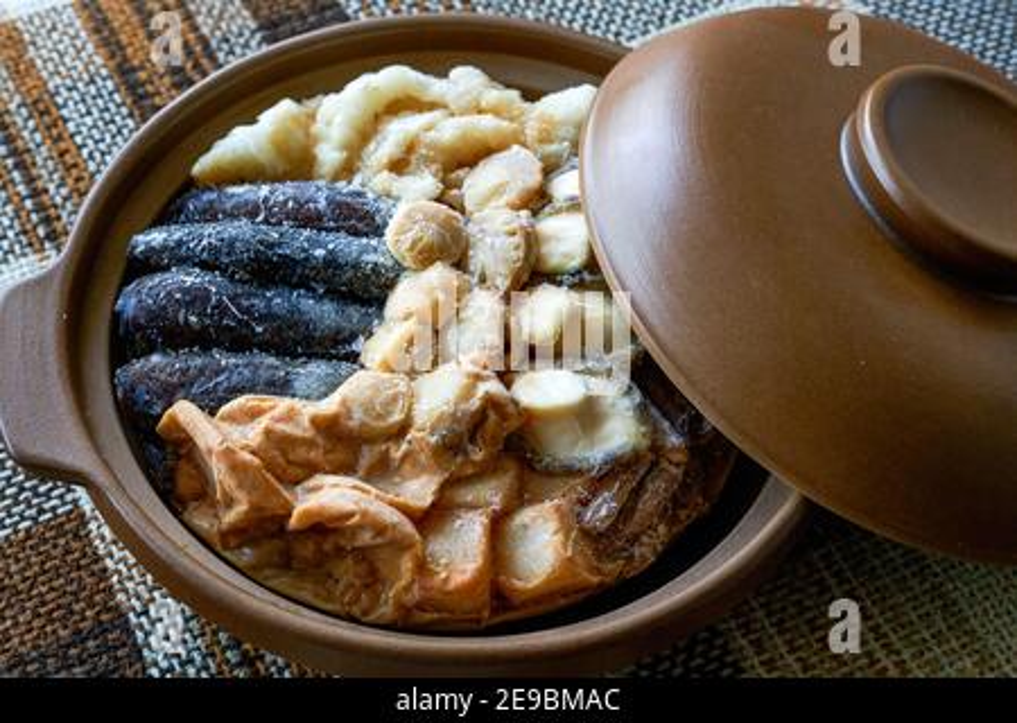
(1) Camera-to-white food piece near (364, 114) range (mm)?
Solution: Around 603 millimeters
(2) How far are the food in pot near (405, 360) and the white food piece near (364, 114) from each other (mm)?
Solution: Around 102 millimeters
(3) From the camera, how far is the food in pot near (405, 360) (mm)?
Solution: Around 547 millimeters
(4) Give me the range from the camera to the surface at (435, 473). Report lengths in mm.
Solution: Around 535 millimeters
